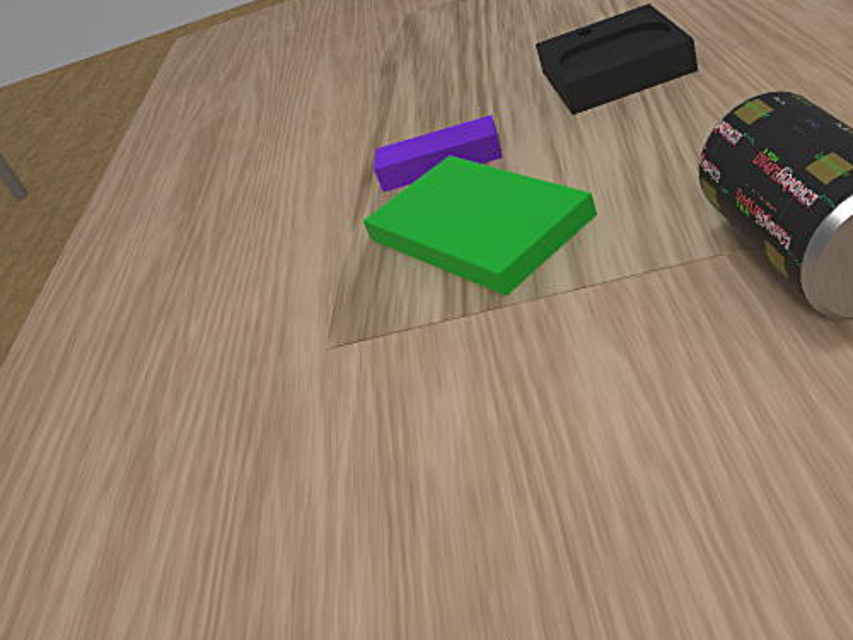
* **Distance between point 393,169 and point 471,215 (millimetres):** 111 millimetres
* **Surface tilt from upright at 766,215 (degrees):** 23 degrees
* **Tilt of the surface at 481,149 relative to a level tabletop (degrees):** 89 degrees
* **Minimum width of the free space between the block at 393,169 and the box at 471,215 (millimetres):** 7 millimetres
